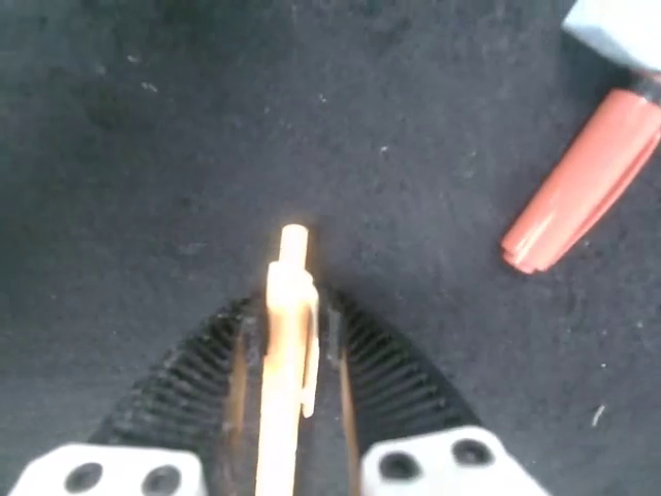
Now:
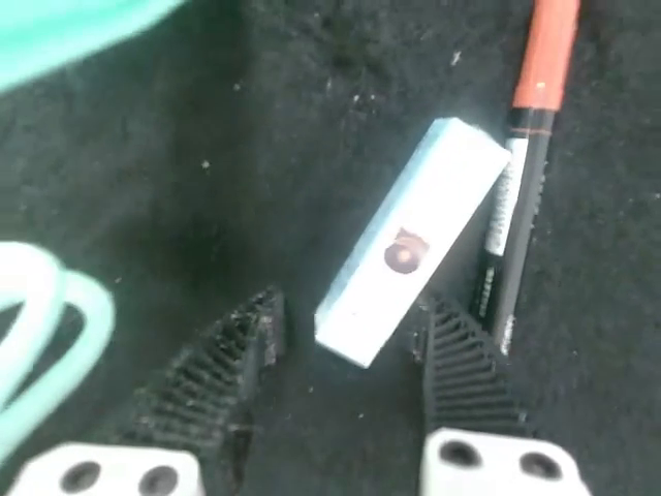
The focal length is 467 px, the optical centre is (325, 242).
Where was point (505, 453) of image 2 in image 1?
on the gripper
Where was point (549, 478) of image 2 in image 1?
on the gripper
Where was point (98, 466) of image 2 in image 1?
on the gripper
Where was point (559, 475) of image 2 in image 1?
on the gripper
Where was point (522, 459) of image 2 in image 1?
on the gripper
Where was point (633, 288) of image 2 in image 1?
out of view
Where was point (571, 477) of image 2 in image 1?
on the gripper
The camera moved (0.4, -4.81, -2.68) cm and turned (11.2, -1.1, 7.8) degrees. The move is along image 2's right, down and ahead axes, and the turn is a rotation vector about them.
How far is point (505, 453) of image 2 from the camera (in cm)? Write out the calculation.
In image 1: it moves with the camera, so can't triangulate
Estimated depth ~ 7.4 cm
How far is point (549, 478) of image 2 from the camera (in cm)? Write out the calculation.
In image 1: it moves with the camera, so can't triangulate
Estimated depth ~ 7.2 cm
